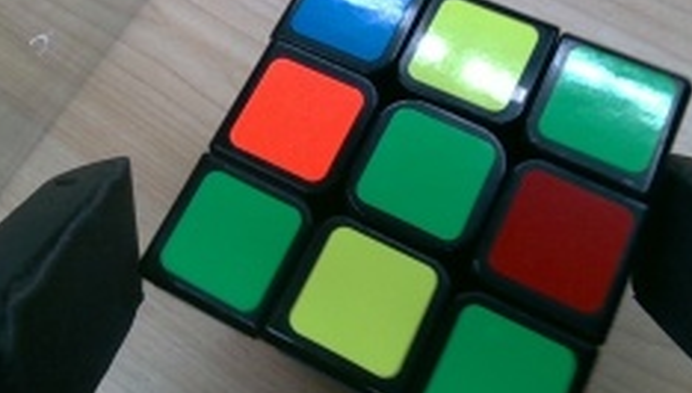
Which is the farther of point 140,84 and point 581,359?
point 140,84

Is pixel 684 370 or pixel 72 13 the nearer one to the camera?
pixel 684 370

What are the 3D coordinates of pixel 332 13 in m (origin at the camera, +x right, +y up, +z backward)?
(-0.002, 0.026, -0.088)

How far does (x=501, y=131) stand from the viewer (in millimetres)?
84

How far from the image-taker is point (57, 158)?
149 millimetres

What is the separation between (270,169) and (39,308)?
32mm

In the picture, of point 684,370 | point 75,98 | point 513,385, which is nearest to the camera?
point 513,385

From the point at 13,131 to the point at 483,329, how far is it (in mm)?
125

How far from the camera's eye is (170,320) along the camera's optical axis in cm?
13.8

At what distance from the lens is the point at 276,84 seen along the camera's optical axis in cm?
8.7

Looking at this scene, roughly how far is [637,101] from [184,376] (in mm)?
101

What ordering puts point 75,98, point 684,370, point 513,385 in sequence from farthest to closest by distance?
point 75,98 → point 684,370 → point 513,385

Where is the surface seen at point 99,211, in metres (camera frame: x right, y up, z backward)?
(-0.031, -0.002, -0.079)

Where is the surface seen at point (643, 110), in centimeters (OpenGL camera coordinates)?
(3.8, 1.1, -8.3)

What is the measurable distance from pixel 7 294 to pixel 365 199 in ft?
0.137

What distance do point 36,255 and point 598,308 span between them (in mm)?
63

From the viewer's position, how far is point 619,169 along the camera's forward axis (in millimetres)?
81

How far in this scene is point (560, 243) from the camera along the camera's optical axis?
0.261 feet

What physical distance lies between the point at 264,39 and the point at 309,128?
0.077 metres

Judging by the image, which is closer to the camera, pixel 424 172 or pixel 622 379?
pixel 424 172

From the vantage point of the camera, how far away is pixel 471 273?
0.263ft

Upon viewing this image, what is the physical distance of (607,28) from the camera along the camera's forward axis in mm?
151

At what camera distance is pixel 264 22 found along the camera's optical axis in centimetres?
15.5
